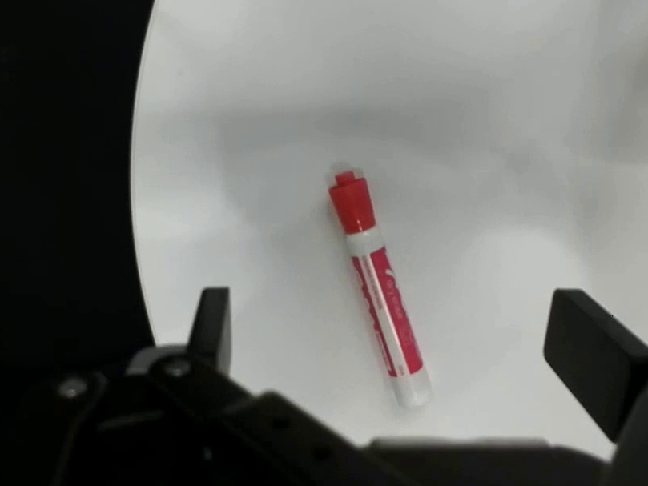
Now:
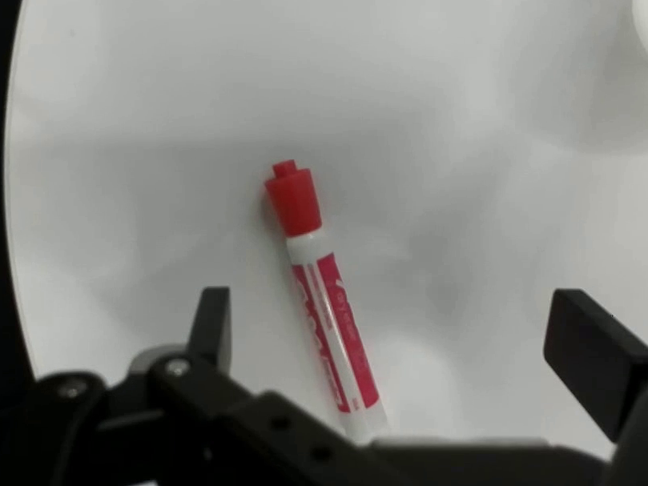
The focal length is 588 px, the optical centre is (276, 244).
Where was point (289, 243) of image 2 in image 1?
[348, 238]
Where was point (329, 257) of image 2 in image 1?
[381, 251]
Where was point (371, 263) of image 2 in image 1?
[419, 255]
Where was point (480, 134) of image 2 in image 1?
[517, 147]
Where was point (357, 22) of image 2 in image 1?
[408, 53]
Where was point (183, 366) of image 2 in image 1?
on the gripper
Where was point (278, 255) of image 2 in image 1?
[340, 246]
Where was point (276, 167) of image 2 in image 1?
[338, 177]
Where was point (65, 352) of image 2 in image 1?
[174, 317]
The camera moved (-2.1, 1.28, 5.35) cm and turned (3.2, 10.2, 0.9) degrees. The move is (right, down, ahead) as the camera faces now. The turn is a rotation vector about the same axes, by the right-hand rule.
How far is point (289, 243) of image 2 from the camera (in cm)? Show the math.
Match in image 1: (348, 238)
Lens distortion: small
Without the rotation = (348, 238) rotated by (-3.2, -10.2, -0.9) degrees = (243, 271)
Shift in x = 243 - 289 = -46 px
Pixels from centre = 243 - 276 = -33 px
Depth = (focal length * move right - pixels from centre * move ahead) / shift = (588 * (-2.1) - (-33) * 5.35) / (-46) = (-1234.8 - (-176.55)) / (-46) = -1058.25 / (-46) = 23.0 cm
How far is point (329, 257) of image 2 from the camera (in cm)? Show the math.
Match in image 1: (381, 251)
Lens distortion: small
Without the rotation = (381, 251) rotated by (-3.2, -10.2, -0.9) degrees = (276, 283)
Shift in x = 276 - 329 = -53 px
Pixels from centre = 276 - 276 = 0 px
Depth = (focal length * move right - pixels from centre * move ahead) / shift = (588 * (-2.1) - 0 * 5.35) / (-53) = (-1234.8 - 0) / (-53) = -1234.8 / (-53) = 23.3 cm
